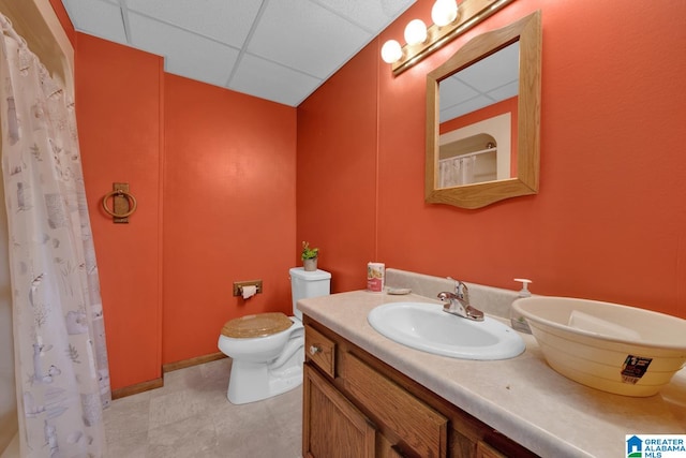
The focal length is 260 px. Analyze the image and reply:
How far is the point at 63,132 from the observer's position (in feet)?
4.13

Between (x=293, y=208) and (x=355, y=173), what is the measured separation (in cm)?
97

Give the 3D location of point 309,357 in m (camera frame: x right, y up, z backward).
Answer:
(-0.14, -0.53, -1.05)

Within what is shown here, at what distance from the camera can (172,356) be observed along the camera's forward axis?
1.97m

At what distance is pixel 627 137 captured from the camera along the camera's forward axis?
2.29 ft

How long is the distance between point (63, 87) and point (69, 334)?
1.36m

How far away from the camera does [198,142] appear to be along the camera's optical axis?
2.04m

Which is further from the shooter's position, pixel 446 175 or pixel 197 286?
pixel 197 286

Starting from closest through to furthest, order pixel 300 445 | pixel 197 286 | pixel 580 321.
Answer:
pixel 580 321 → pixel 300 445 → pixel 197 286

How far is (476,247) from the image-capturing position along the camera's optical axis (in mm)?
1042

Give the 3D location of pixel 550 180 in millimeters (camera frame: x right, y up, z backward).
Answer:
(683, 159, -840)

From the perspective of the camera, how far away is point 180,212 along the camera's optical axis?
6.52ft

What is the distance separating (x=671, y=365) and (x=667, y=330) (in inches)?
8.1

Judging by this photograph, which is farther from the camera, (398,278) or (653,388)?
(398,278)

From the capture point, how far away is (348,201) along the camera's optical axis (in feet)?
5.79

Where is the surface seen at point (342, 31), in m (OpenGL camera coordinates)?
(0.00, 1.16, -1.50)

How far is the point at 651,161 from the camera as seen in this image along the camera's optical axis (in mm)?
664

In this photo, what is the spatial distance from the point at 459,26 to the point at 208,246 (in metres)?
2.14

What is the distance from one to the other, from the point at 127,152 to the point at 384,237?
69.0 inches

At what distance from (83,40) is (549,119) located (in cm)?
251

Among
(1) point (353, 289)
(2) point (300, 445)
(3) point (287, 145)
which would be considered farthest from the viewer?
(3) point (287, 145)

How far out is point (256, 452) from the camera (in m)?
1.27

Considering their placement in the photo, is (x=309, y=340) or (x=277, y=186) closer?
(x=309, y=340)
